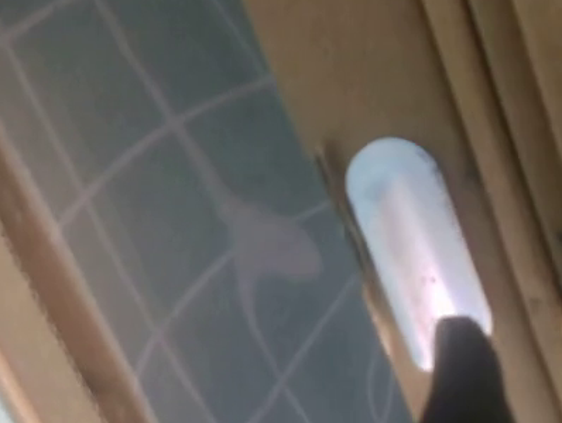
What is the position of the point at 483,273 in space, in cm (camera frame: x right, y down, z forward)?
(3.2, 1.0, 13.1)

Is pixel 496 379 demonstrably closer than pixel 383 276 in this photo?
Yes

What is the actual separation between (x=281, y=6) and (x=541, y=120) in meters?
0.04

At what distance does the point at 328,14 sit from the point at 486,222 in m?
0.04

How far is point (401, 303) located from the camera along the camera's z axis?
5.30 inches

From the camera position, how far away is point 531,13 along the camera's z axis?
108 mm

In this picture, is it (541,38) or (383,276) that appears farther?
(383,276)

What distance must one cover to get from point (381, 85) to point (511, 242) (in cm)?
3.0

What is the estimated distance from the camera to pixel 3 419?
0.21 metres

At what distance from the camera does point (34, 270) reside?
198 millimetres

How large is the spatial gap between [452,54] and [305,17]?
2.4 cm

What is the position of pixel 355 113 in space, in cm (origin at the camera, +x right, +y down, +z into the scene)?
(1.1, -1.5, 13.1)

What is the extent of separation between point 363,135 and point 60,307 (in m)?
0.10

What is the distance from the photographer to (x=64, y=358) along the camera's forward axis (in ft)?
0.66

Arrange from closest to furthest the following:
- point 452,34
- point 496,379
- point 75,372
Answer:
point 496,379 → point 452,34 → point 75,372

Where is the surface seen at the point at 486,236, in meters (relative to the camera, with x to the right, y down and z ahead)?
(0.031, 0.004, 0.128)

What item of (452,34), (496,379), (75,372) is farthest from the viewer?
(75,372)

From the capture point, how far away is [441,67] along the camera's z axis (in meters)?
0.12

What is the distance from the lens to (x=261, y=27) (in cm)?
13.3

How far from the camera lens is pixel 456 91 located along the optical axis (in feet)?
0.39

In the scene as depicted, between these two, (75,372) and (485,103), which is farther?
(75,372)

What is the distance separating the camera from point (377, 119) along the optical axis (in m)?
0.13
